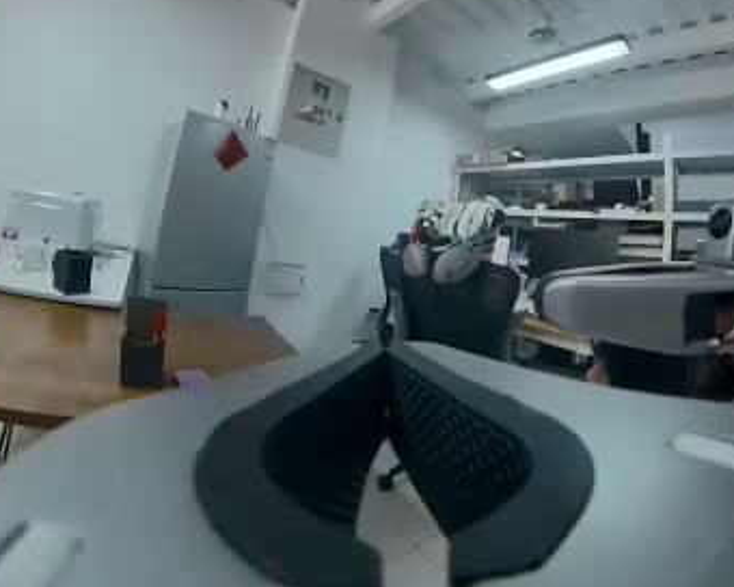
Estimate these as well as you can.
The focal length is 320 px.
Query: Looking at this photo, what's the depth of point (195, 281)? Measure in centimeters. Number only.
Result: 157.3
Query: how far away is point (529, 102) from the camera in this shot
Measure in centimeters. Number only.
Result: 299.7
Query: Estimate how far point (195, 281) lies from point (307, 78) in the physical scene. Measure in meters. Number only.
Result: 1.568
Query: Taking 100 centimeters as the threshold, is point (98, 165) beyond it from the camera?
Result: yes
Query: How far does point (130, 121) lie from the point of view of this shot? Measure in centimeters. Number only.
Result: 157.7
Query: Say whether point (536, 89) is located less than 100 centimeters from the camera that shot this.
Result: no
